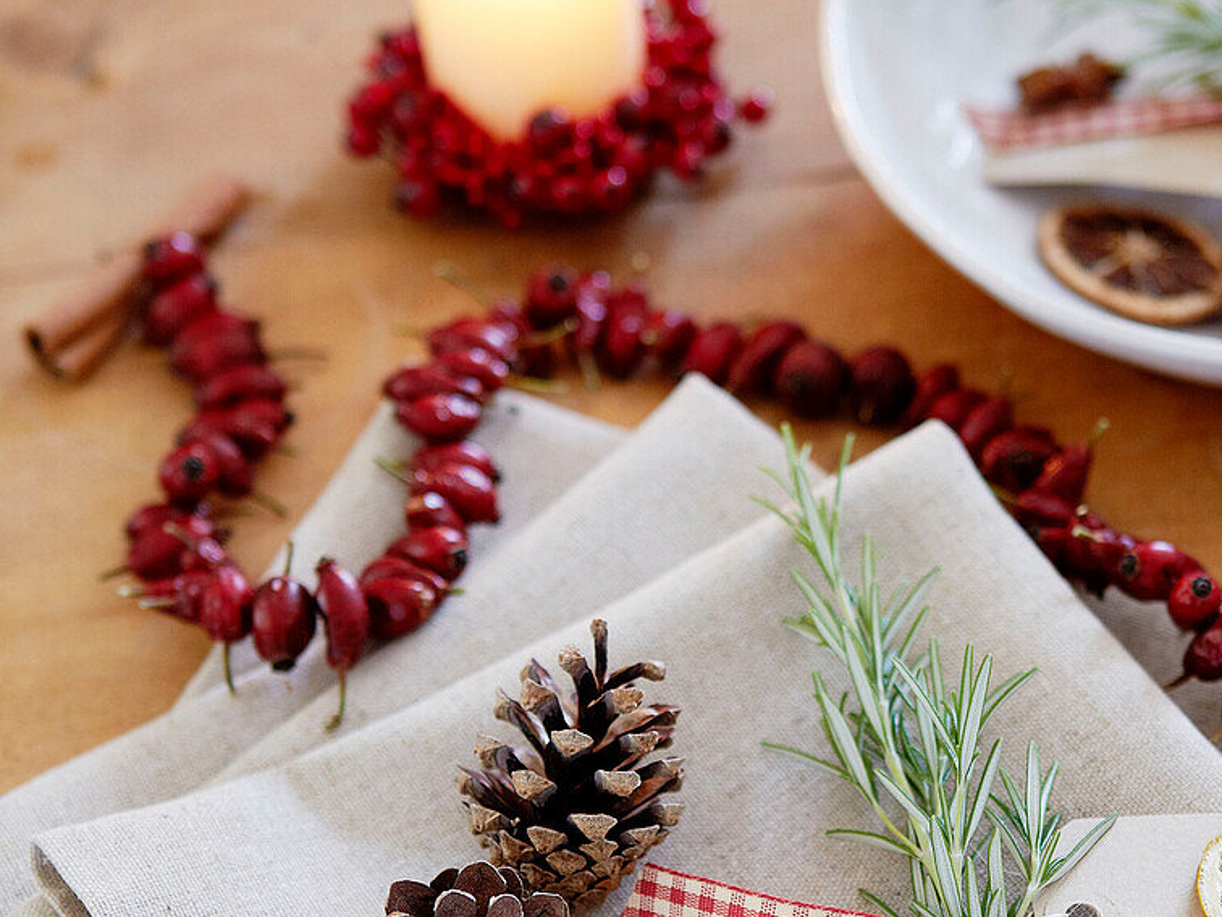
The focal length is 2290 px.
Question: What's the z-distance of the paper gift tag near <1216, 162> from the camera? In mm, please. Tell me briefly.
Answer: The paper gift tag near <1216, 162> is at a depth of 617 mm.

Question: The rosemary sprig near <930, 764> is less than 670 mm from camera, true?
Answer: Yes.

Question: Determine whether the large pine cone near <577, 777> is positioned at a distance of less than 800 mm from the camera.
Answer: Yes.

Question: How much farther than the surface at <1032, 790> is the surface at <403, 84> from the camera? In mm, please. Tell me briefly.
Answer: Relative to the surface at <1032, 790>, the surface at <403, 84> is further back by 189 mm.

Question: Please compute the straight-line distance between the rosemary sprig near <930, 764> and the surface at <414, 70>. In mm, please. Tell me briefly.
Answer: As the crow flies, the rosemary sprig near <930, 764> to the surface at <414, 70> is 298 mm.

Question: Can you tell how far the surface at <414, 70> is from the camera? In mm, please. Tell me briefly.
Answer: Measured from the camera, the surface at <414, 70> is 656 mm away.

Question: Need depth of the surface at <637, 245> from the camera. In mm, please. Tell me briefly.
Answer: From the lens, the surface at <637, 245> is about 656 mm away.

